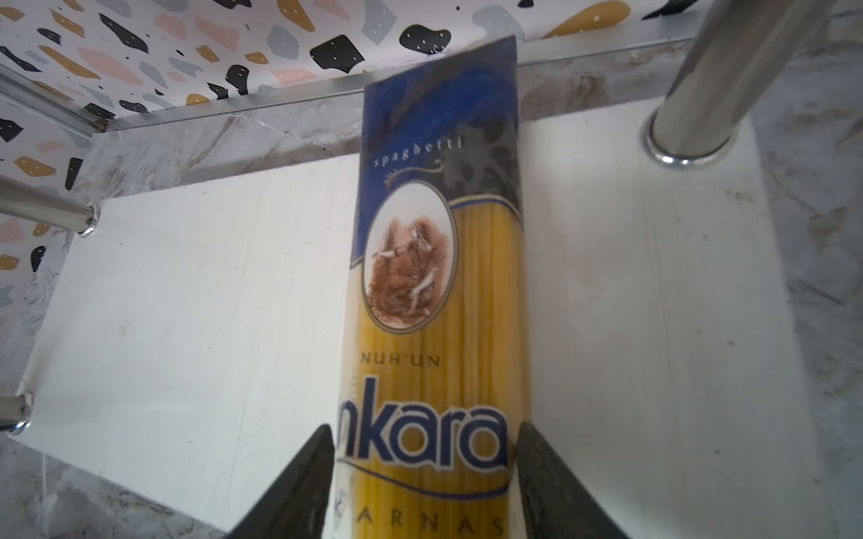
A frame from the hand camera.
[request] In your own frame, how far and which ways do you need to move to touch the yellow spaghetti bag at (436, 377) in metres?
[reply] In gripper coordinates, the offset from the fingertips to the yellow spaghetti bag is 0.003m to the right, 0.019m up and 0.006m forward.
